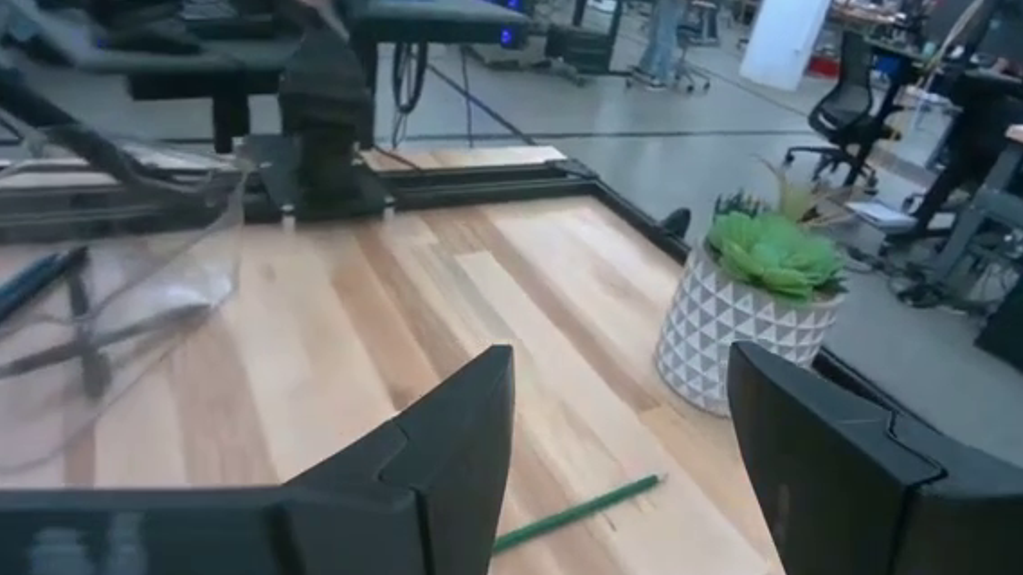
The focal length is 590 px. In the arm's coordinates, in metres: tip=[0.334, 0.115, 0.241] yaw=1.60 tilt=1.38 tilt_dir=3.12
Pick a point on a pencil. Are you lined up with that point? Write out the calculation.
Pencil: pixel (575, 512)
Going straight down, the gripper lands: below the picture
Offset right in the picture ≈ 0.060 m
Offset up in the picture ≈ 0.161 m
Picture right, in the arm's axes = (cos(yaw), sin(yaw)) = (cos(1.60), sin(1.60)) = (-0.029, 1.000)
Picture up, in the arm's axes = (-sin(yaw), cos(yaw)) = (-1.000, -0.029)
Move = offset right × picture right + offset up × picture up = 0.060 × (-0.029, 1.000) + 0.161 × (-1.000, -0.029) = (-0.163, 0.055) m
New position = tip + move = (0.334, 0.115) + (-0.163, 0.055) = (0.171, 0.170) m
Length of the move = √((-0.163)² + 0.055²) = 0.172 m
Lined up (within 0.02 m)? 0.172 ≥ 0.02, so no
